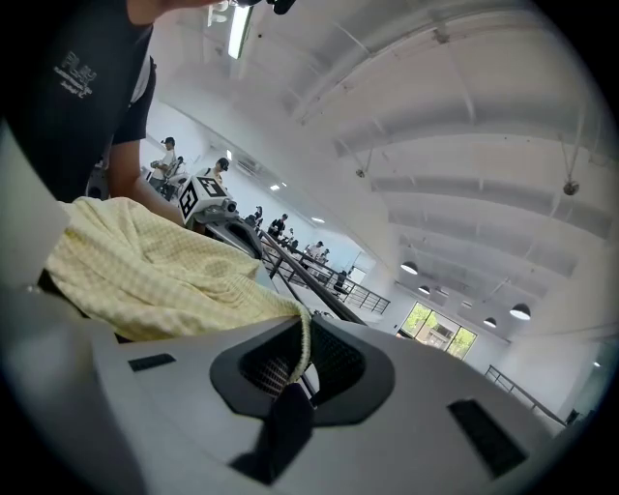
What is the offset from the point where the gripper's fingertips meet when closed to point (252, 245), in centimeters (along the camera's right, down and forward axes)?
(-10.0, -5.3, 15.7)

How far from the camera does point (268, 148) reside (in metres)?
2.783

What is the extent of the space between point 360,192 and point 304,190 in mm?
1860

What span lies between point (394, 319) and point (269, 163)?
26.702 ft

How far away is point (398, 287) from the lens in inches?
252.70

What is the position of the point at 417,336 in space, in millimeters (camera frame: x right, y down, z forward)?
(5212, 4465, 5410)

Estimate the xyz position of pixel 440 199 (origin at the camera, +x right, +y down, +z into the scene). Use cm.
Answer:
(314.3, -108.8, 272.3)

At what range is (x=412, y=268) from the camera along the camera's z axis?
12.129ft

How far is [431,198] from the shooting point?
291.8 cm

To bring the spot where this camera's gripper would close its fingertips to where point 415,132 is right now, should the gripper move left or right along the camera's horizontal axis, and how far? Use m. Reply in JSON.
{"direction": "right", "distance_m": 1.770}

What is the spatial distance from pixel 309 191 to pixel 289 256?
2379mm

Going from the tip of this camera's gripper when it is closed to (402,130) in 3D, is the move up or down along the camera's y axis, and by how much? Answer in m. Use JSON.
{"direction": "up", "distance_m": 2.053}

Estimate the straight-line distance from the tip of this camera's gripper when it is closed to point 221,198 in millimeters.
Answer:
268

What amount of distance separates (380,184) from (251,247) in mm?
4543

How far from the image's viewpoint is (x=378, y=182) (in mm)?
3884

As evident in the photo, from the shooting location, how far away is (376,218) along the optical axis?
4884mm

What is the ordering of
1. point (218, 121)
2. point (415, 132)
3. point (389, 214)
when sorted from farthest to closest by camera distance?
point (389, 214), point (218, 121), point (415, 132)

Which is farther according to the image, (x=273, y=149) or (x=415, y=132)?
(x=273, y=149)

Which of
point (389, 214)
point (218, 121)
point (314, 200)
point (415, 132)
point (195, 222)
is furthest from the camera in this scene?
point (389, 214)

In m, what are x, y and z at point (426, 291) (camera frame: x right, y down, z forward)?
(5.104, 2.049, 5.242)

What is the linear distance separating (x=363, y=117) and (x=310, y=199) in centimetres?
221.4

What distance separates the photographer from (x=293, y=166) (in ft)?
10.388

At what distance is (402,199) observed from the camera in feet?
12.262

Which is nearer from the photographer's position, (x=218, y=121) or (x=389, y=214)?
(x=218, y=121)

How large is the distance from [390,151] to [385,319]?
7.165 meters

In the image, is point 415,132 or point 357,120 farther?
point 357,120

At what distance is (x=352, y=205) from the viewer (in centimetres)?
427.6
